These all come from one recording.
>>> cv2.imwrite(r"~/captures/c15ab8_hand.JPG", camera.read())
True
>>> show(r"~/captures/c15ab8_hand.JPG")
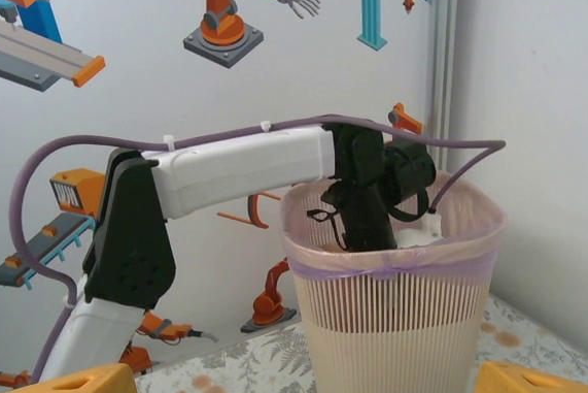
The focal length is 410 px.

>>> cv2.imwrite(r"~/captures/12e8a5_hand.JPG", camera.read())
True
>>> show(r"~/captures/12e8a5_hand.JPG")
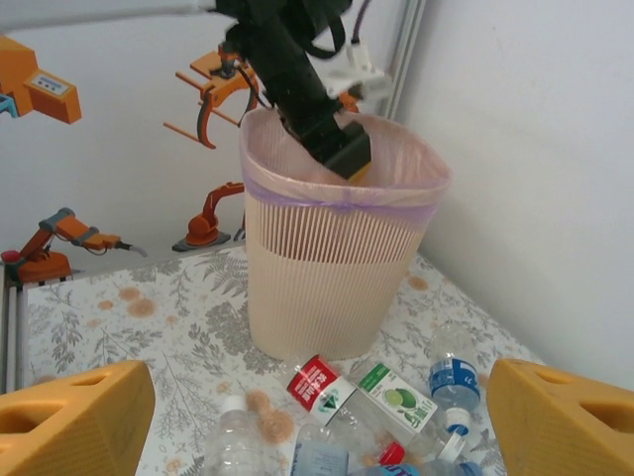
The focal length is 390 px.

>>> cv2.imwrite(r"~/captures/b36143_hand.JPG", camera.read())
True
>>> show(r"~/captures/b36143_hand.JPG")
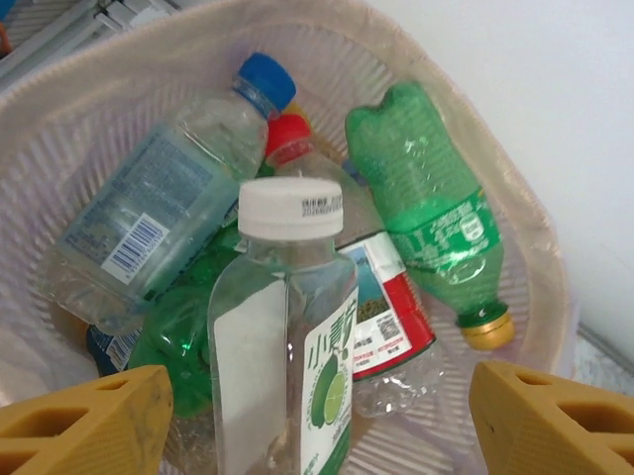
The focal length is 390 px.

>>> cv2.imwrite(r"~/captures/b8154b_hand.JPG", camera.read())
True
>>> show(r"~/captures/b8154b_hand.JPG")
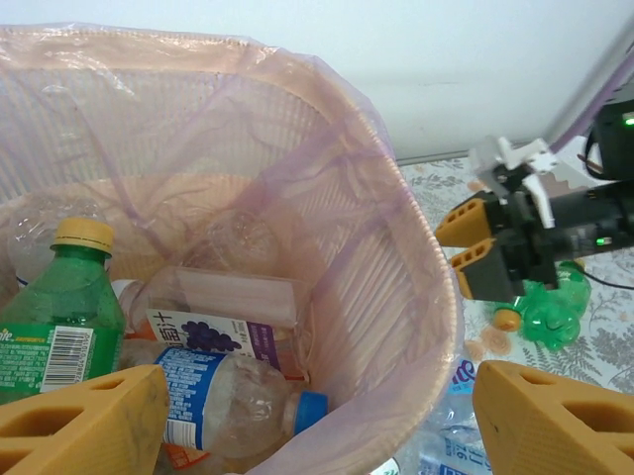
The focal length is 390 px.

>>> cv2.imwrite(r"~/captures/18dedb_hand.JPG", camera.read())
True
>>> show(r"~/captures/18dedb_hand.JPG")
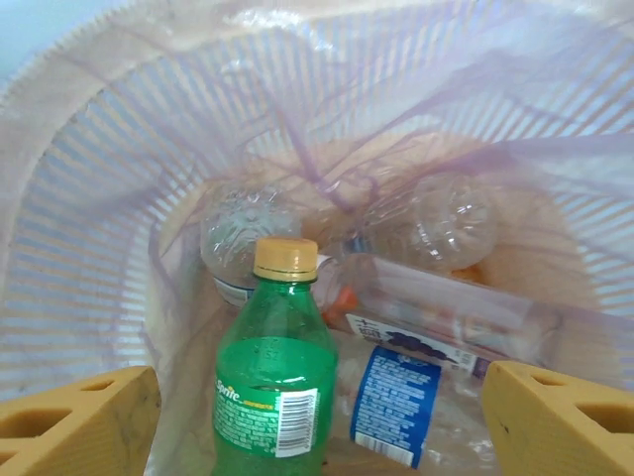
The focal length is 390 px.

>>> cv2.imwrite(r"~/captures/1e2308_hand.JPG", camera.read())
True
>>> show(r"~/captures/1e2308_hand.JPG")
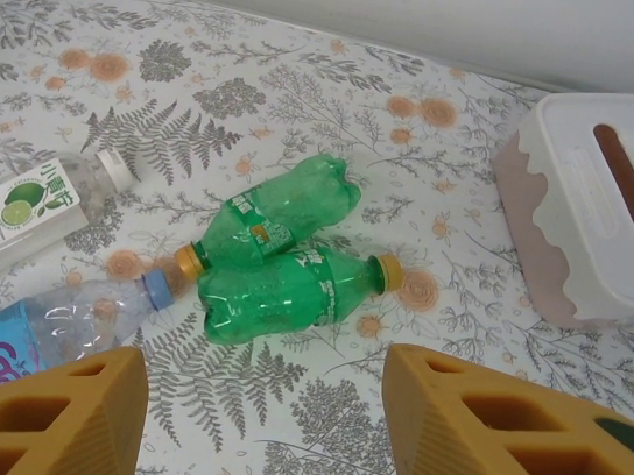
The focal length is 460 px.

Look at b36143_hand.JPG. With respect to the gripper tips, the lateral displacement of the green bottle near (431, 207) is 60 millimetres right.
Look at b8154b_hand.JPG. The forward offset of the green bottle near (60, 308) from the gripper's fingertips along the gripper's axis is 96 millimetres.
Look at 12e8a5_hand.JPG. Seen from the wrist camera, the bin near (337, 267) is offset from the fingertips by 22 millimetres right.
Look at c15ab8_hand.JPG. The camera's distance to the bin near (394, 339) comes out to 437 millimetres.
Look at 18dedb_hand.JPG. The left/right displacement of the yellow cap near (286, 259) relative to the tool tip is 15 millimetres left.
